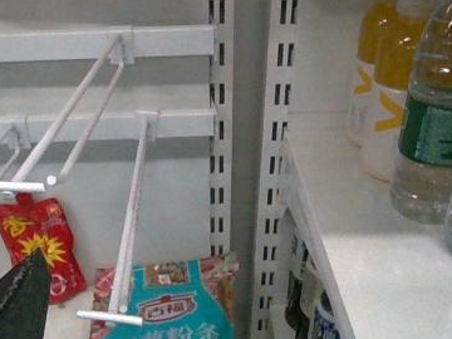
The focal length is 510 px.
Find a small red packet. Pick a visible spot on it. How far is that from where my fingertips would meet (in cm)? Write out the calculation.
Where the fingertips would meet: pixel (251, 275), depth: about 10.0 cm
Small red packet: pixel (28, 224), depth: about 63.8 cm
Ahead = object depth - fingertip depth = 63.8 - 10.0 = 53.8 cm
Right of the fingertips: about -23.5 cm
Down from the fingertips: about 5.8 cm
Distance = sqrt(ahead^2 + right^2 + down^2) = sqrt(53.8^2 + (-23.5)^2 + 5.8^2) = 59.0 cm
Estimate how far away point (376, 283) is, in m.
0.384
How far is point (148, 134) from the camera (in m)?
0.570
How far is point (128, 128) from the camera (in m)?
0.563
